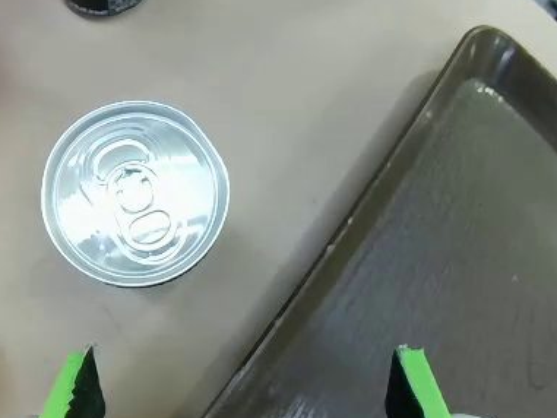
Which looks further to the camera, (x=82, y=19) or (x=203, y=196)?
(x=82, y=19)

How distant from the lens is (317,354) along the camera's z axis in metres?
0.25

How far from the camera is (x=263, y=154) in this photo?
26.6cm

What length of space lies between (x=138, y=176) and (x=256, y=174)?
128mm

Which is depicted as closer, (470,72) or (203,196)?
(203,196)

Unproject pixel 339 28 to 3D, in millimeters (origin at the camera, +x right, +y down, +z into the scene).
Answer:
(36, -102, 288)

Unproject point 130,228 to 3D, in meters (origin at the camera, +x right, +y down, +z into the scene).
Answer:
(-0.039, 0.005, 0.136)

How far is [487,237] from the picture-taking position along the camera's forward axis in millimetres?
280

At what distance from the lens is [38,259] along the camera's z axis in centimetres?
23.5

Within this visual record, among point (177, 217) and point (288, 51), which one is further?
point (288, 51)

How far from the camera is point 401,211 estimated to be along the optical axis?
272mm

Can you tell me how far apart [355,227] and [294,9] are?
0.13m

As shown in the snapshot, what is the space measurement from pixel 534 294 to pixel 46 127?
28.1cm

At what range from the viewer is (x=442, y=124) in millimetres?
287

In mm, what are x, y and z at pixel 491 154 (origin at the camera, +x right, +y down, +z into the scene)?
(124, -32, 291)

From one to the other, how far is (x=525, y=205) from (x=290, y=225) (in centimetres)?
14.3

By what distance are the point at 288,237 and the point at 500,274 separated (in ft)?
0.40

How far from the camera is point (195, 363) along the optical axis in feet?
0.79

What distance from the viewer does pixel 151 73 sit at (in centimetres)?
26.2

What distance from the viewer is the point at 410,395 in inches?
4.54

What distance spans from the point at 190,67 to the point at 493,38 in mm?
172
